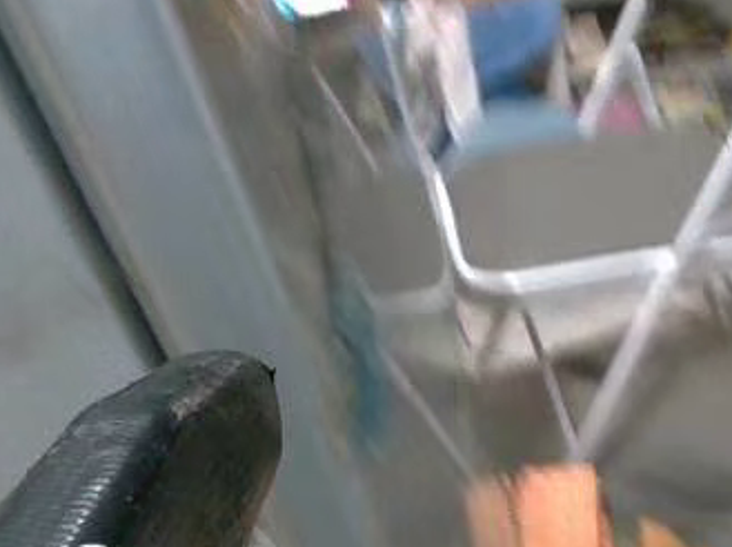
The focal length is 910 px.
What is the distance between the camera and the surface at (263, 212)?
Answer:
About 24.1 cm from the camera.
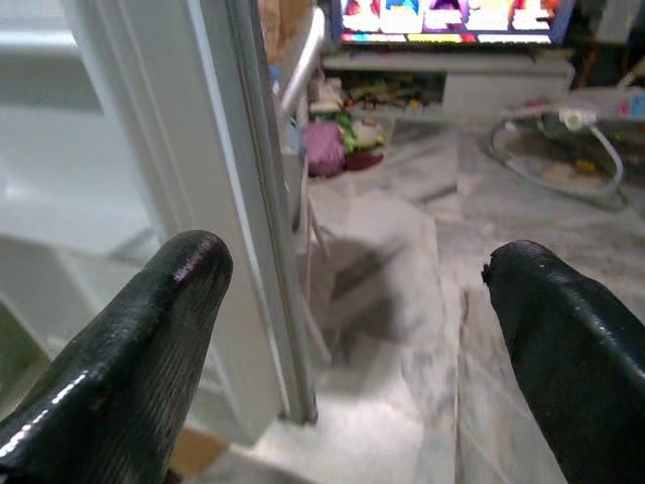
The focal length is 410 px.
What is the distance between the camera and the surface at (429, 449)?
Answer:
About 81.5 cm from the camera.
